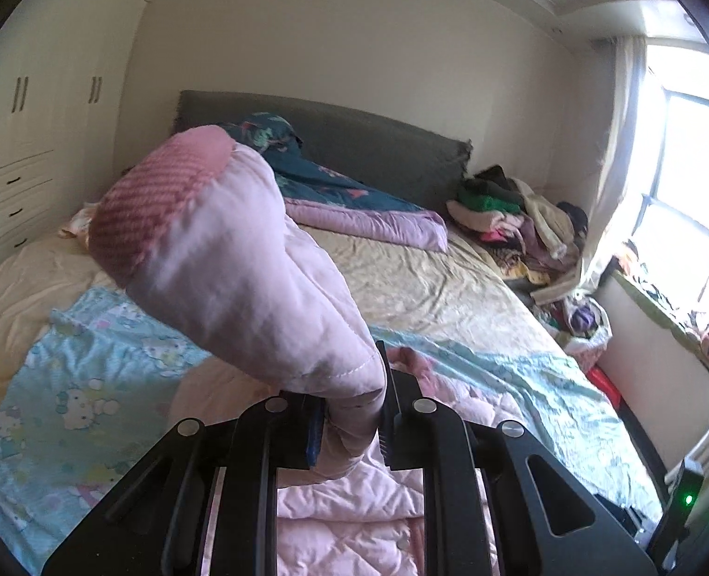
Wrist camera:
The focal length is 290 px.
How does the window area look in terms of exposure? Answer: Bright and overexposed
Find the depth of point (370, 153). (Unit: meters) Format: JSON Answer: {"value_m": 1.78}
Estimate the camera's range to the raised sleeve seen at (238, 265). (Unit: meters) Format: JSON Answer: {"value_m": 0.05}
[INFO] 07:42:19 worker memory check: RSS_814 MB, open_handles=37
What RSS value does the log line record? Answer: The log line records an RSS value of RSS_814 MB.
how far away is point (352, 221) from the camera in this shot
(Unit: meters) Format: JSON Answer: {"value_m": 1.19}
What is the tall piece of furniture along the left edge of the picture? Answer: It is a white cabinet or wardrobe with doors and drawers.
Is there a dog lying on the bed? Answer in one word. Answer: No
